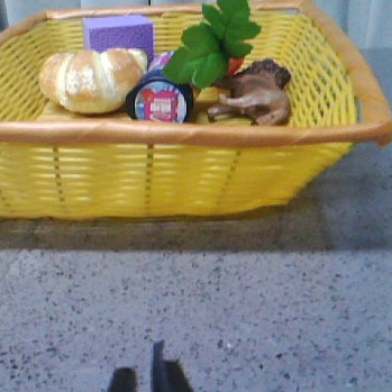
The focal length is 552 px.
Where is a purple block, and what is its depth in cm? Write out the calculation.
Location: (117, 31)
Endpoints: (84, 36), (154, 36)
Span in pixels = 154 - 84 = 70 px
Physical span ≈ 6.4 cm
Depth = focal length × physical span / span in pixels = 552 × 6.4 / 70 = 50.5 cm
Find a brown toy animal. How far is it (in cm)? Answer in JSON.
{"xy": [254, 95], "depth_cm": 42.0}
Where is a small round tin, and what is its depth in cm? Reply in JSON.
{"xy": [163, 101], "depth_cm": 41.9}
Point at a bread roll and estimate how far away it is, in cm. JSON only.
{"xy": [91, 79], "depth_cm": 45.5}
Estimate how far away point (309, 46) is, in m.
0.444
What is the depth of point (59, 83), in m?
0.468
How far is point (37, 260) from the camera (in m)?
0.300
